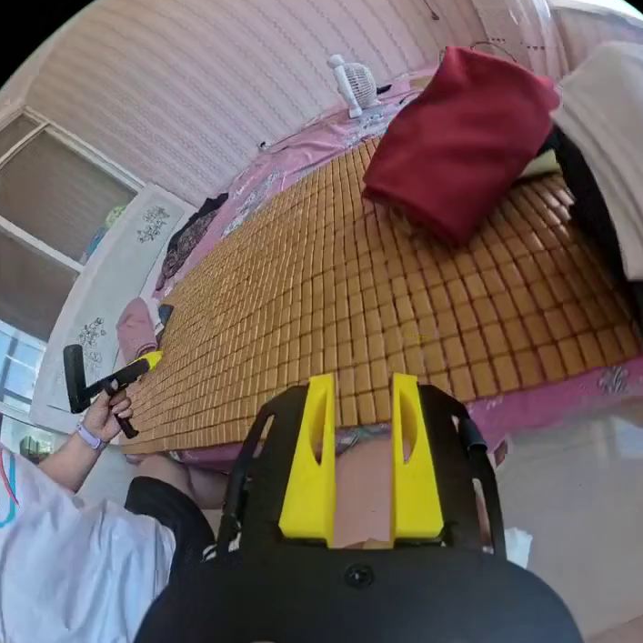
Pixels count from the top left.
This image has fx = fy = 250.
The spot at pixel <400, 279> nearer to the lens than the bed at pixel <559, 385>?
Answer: Nope.
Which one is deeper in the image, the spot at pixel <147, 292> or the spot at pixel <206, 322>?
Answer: The spot at pixel <147, 292>.
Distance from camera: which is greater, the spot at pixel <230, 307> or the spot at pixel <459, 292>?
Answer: The spot at pixel <230, 307>.
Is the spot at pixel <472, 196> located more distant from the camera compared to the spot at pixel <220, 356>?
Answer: Nope.
